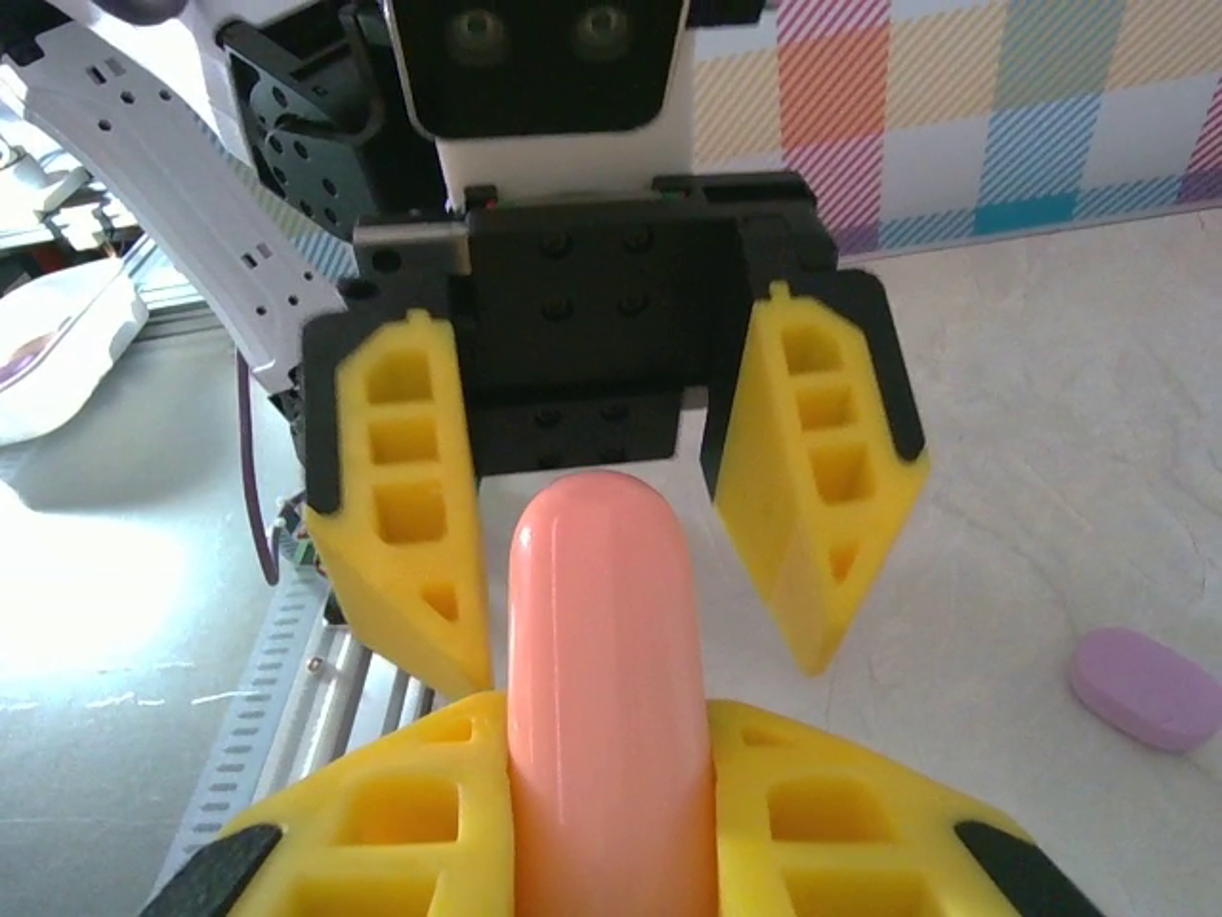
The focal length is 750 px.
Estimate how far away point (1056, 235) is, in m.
0.61
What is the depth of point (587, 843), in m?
0.07
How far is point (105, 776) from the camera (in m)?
0.45
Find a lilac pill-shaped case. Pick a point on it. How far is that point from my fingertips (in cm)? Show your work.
Where the fingertips would meet: at (614, 744), depth ≈ 9.3 cm
Lilac pill-shaped case: at (1146, 688), depth ≈ 33.6 cm
Ahead = object depth − fingertip depth = 33.6 − 9.3 = 24.3 cm
Right of the fingertips ≈ 24.5 cm
Down from the fingertips ≈ 6.8 cm
Distance = √(ahead² + right² + down²) = √(24.3² + 24.5² + 6.8²) = 35.2 cm
